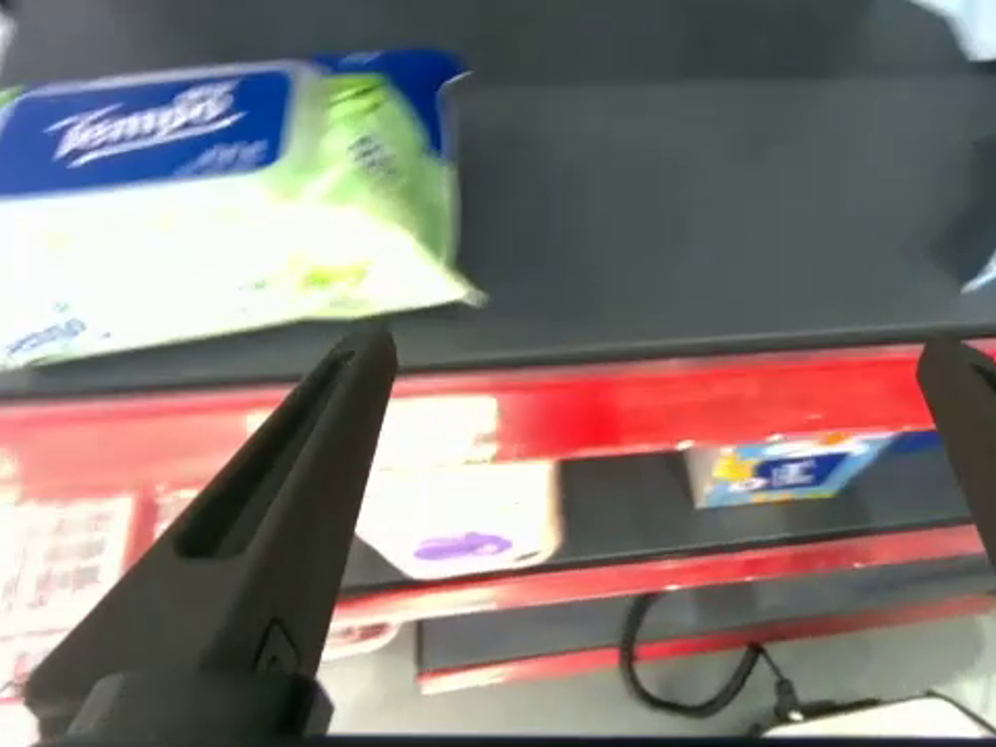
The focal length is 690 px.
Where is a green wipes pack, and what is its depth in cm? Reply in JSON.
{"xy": [208, 200], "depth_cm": 20.9}
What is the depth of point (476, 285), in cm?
26.8
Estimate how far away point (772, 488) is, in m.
0.593
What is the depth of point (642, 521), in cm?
65.0
